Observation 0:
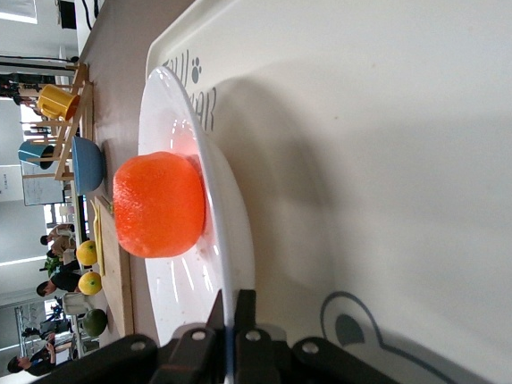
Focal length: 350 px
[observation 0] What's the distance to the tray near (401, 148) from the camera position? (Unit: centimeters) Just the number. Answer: 10.9
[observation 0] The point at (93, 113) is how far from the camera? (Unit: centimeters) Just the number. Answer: 85.0
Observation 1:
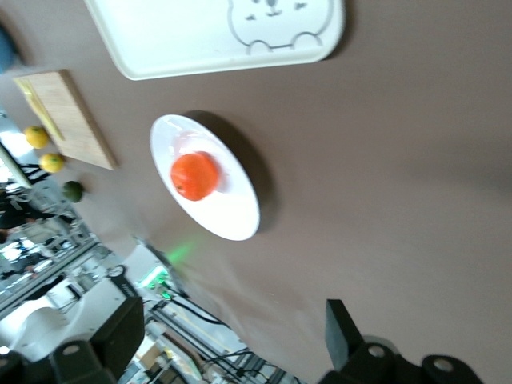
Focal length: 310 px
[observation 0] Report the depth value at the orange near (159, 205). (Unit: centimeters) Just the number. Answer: 20.3
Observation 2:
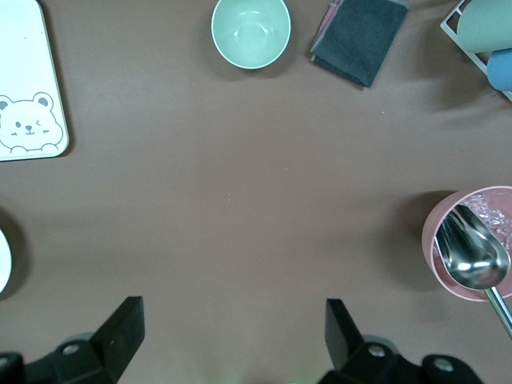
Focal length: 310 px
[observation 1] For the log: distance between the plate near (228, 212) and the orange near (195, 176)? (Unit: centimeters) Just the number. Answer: 9.2
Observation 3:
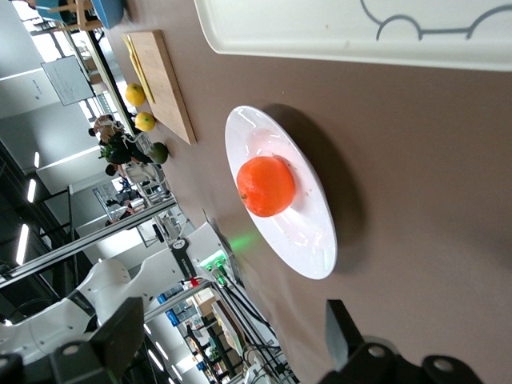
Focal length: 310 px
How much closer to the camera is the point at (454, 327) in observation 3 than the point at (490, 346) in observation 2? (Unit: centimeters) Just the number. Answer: 37.7
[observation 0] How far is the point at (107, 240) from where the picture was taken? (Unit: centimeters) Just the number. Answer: 71.1
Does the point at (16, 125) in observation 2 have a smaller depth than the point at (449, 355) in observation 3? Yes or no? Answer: no
